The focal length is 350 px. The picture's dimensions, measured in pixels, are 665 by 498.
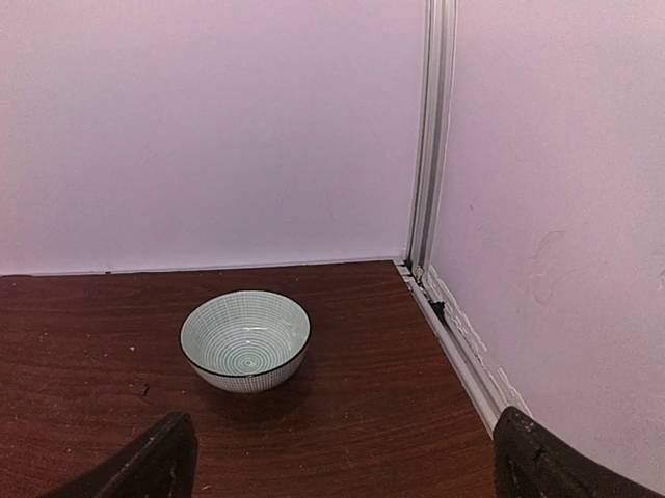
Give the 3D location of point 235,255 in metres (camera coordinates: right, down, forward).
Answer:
(-0.151, 0.013, 0.506)

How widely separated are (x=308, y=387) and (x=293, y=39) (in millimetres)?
398

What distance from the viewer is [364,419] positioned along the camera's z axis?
0.268 metres

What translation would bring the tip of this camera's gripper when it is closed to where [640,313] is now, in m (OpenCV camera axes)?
(0.204, -0.009, 0.082)

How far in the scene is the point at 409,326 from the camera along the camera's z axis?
379 millimetres

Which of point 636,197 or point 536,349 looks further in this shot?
point 536,349

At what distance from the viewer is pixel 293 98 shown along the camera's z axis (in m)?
0.423

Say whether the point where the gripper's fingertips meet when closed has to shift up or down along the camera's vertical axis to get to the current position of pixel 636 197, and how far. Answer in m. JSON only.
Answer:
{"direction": "up", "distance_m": 0.088}

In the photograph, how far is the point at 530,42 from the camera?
0.258 m

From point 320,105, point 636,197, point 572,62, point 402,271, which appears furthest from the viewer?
point 402,271

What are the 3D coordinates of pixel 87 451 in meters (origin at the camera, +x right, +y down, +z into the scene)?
(-0.205, 0.168, 0.204)

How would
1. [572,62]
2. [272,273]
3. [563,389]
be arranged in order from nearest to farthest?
[572,62]
[563,389]
[272,273]

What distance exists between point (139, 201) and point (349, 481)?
1.433ft

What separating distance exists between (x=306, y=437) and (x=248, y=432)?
46mm

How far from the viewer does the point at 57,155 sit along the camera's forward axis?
38.9cm

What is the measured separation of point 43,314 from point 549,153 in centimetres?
60.6

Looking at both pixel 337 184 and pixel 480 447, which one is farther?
pixel 337 184

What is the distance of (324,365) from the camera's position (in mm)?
324

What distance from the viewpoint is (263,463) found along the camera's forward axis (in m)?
0.226

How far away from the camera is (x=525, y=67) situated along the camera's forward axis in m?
0.274

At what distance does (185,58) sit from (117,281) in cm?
31.8

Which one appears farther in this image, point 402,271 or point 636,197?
point 402,271

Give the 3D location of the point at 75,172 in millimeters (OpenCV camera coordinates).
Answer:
(-380, -107, 406)

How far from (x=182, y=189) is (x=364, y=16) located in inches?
13.24

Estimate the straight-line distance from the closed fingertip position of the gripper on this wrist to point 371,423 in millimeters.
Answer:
196

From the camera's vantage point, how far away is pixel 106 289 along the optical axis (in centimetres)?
41.2

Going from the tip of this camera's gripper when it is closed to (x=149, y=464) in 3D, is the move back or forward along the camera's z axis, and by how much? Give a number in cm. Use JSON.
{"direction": "back", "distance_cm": 2.7}
